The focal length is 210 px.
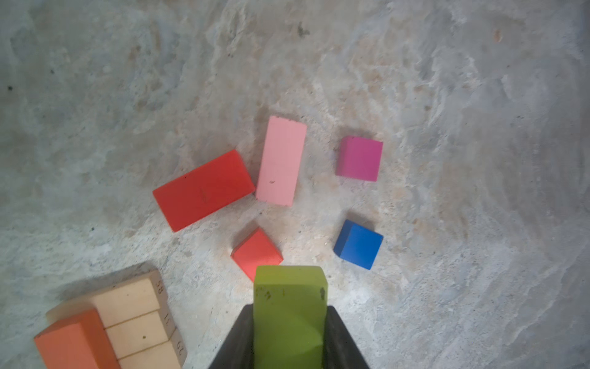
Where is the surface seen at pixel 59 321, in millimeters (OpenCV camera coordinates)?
(-159, 82, 144)

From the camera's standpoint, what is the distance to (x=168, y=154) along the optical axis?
159 millimetres

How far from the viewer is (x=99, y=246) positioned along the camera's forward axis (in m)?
0.16

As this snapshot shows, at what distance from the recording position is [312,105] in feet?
0.54

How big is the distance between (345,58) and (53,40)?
0.686 ft

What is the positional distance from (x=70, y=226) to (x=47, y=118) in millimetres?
74

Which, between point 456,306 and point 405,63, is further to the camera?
point 456,306

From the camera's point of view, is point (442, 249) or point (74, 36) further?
point (442, 249)

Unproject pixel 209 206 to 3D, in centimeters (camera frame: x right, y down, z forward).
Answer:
(-5.1, 0.8, 13.8)

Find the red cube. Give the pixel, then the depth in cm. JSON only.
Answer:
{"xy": [257, 252], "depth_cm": 15.8}

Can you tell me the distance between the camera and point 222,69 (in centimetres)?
15.7

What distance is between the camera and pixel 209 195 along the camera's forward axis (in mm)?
138

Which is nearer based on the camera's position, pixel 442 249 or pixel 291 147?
pixel 291 147

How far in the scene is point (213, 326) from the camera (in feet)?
0.57

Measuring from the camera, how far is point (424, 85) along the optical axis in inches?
6.91

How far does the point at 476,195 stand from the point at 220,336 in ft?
0.85

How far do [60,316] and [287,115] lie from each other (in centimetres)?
21.4

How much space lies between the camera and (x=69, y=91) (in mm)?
148
